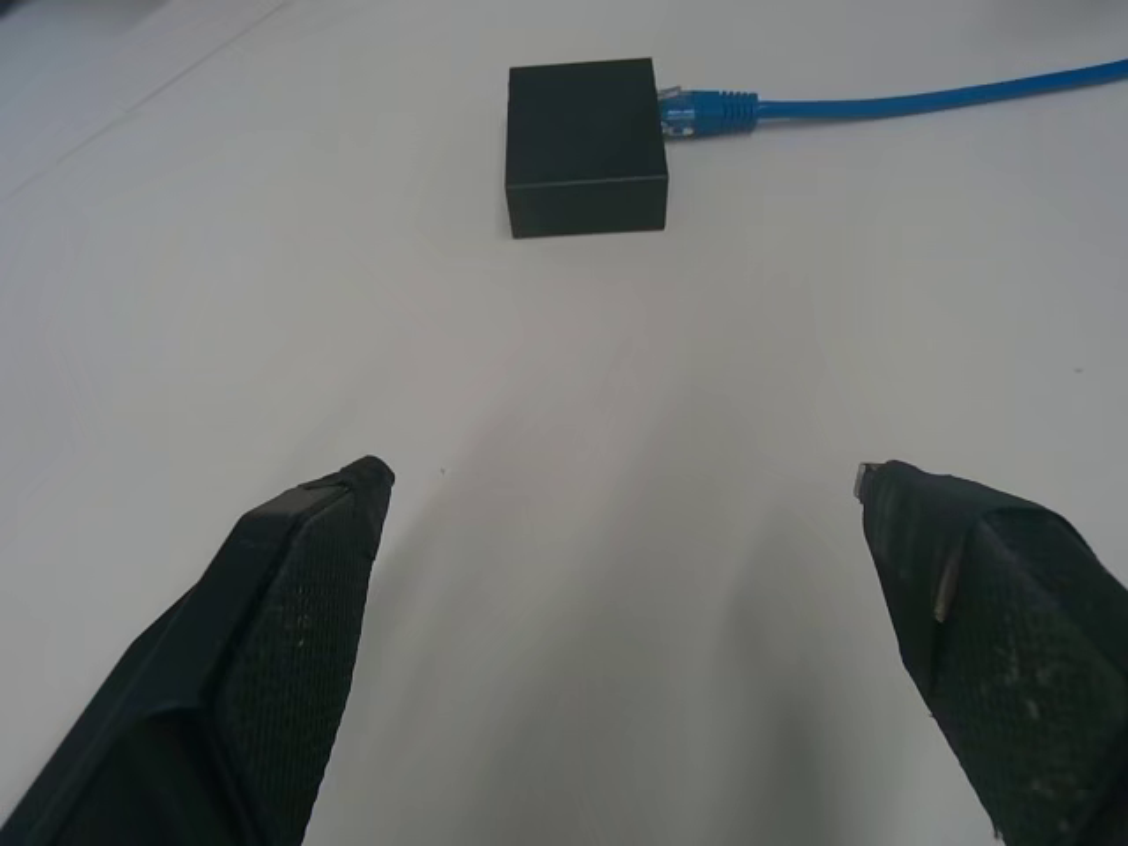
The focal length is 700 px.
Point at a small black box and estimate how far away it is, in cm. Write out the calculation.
Position in the image: (586, 154)
Endpoints: (505, 152), (662, 143)
Size in pixels = √((662 − 505)² + (152 − 143)²) = 157 px
True size ≈ 4.3 cm
Distance = focal length × true size / size in pixels = 700 × 4.3 / 157 = 19.2 cm
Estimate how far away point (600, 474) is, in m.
0.160
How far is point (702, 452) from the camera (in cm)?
16.0
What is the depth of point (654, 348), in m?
0.177
